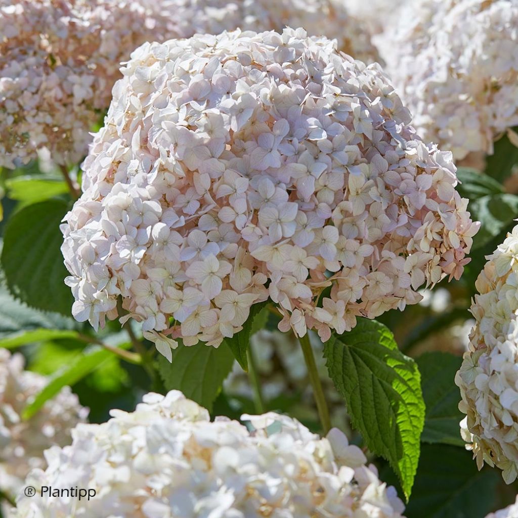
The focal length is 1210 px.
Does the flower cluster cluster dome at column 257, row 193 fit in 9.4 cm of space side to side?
no
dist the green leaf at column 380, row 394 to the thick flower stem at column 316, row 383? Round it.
Going straight from the green leaf at column 380, row 394 to the thick flower stem at column 316, row 383 covers 4 cm.
